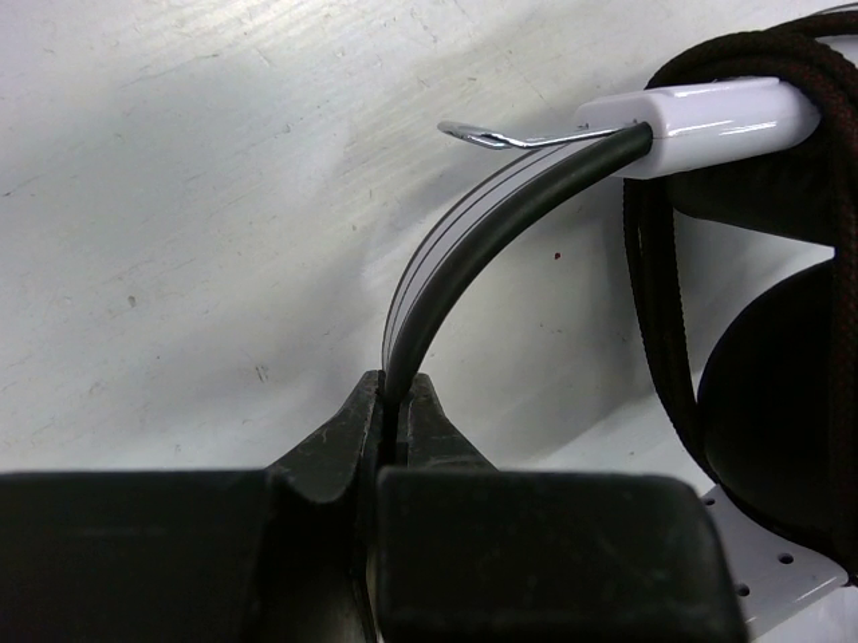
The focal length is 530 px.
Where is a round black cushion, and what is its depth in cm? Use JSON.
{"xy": [764, 385], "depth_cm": 16.6}
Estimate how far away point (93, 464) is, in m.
0.17
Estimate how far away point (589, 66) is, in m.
0.17
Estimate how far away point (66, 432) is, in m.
0.17
